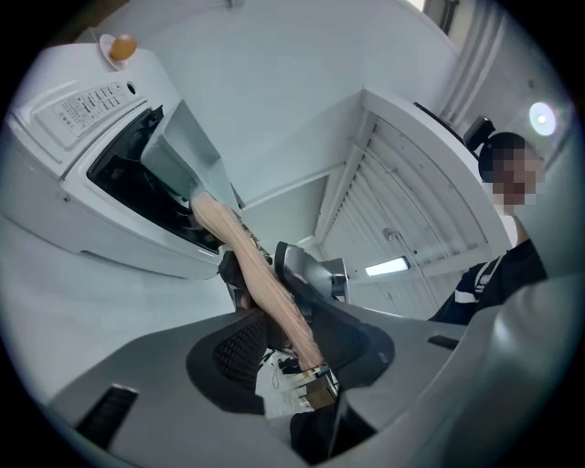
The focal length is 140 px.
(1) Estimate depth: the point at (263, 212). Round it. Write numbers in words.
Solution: Eight feet
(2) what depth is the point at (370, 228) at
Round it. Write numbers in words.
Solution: Eight feet
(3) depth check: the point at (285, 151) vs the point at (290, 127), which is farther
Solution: The point at (285, 151)
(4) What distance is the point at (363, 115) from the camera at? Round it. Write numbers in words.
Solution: Four feet
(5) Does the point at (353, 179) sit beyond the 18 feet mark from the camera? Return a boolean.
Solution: False
